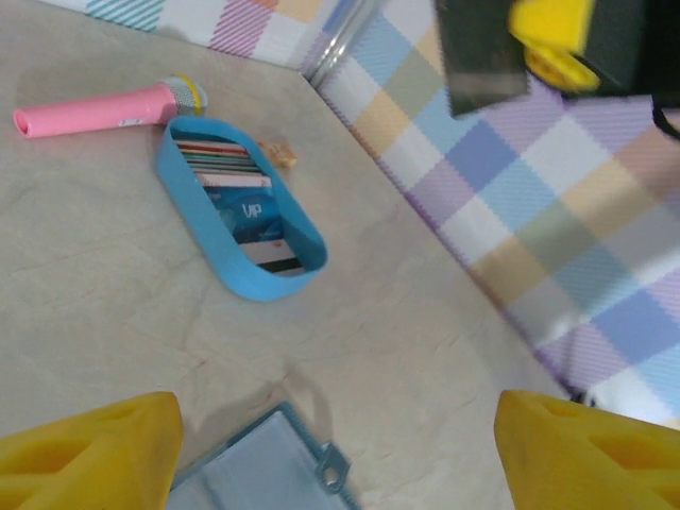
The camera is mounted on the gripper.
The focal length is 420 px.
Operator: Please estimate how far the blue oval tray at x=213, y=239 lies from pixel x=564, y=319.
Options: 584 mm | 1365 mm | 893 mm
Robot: 584 mm
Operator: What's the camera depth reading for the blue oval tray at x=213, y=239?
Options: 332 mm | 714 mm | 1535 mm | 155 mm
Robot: 332 mm
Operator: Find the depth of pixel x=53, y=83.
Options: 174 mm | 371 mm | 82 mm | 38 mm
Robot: 371 mm
